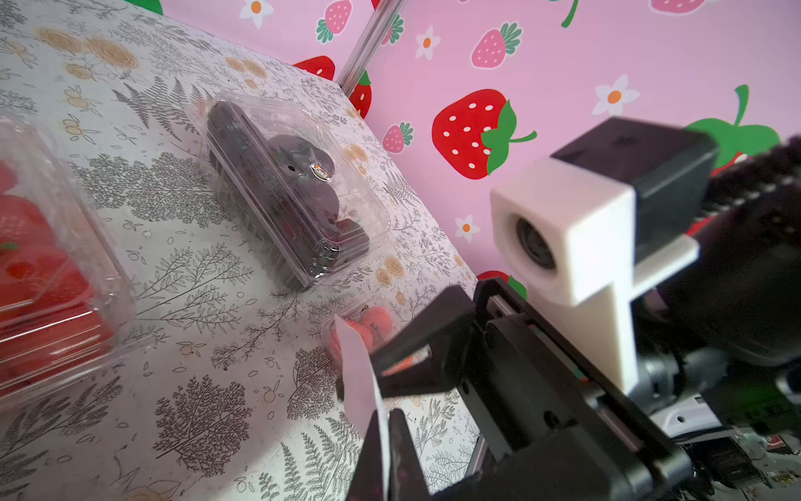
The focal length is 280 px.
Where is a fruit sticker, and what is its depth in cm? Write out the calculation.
Position in the image: (474, 127)
Edge pixels: (455, 102), (503, 162)
Apparent size = sqrt((503 - 455)^2 + (162 - 102)^2) = 77 px
Real size ≈ 16.5 cm
Depth = focal length * real size / apparent size = 280 * 16.5 / 77 = 60.0 cm
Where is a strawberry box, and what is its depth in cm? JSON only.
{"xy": [65, 294], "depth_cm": 16.0}
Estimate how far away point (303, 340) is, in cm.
27.3
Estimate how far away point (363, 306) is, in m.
0.348
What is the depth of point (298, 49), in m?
0.608
